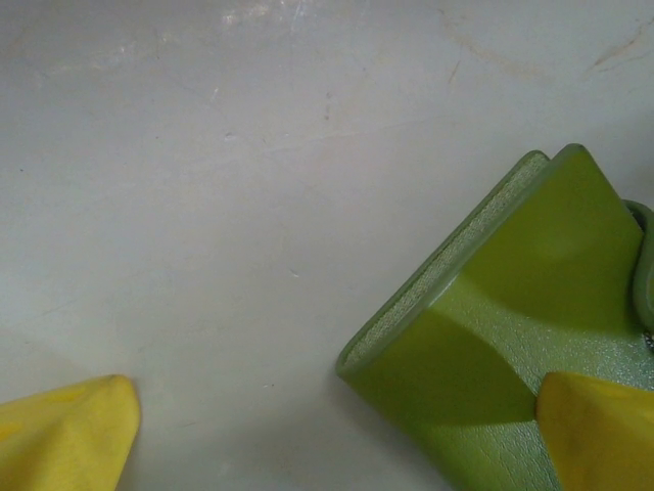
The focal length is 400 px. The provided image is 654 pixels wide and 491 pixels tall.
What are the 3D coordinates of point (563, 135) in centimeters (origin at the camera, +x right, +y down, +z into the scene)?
(6.3, -2.9, 10.7)

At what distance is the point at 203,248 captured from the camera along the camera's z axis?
0.312 ft

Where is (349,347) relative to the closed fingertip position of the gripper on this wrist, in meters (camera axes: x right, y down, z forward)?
(0.004, -0.010, 0.005)

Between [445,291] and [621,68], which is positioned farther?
[621,68]

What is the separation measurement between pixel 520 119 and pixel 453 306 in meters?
0.055

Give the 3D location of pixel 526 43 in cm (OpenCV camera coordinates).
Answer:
(5.2, -5.3, 10.4)

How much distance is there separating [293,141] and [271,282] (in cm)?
3.5

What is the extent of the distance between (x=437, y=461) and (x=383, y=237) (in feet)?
0.174

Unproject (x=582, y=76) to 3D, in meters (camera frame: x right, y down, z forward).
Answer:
(0.069, -0.045, 0.107)

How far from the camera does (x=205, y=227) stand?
95 millimetres

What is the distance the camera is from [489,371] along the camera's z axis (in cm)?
8.9

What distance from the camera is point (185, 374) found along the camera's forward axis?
0.095 metres

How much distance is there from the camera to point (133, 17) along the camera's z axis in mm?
91

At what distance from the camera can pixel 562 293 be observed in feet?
0.298

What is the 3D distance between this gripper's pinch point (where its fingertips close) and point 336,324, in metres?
0.016

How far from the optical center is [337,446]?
0.331 feet

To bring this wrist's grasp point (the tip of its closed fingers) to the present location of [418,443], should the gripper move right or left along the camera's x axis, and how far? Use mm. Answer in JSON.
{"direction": "right", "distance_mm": 19}

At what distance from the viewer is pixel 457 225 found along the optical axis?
103mm

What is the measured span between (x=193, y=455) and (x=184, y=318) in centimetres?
3.4

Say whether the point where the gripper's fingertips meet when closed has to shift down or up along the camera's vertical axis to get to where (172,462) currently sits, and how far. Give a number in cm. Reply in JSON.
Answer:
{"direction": "down", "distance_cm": 1.7}

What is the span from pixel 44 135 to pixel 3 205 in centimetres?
1.8

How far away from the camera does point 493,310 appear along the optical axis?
8.8 cm

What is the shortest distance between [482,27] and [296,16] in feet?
0.157
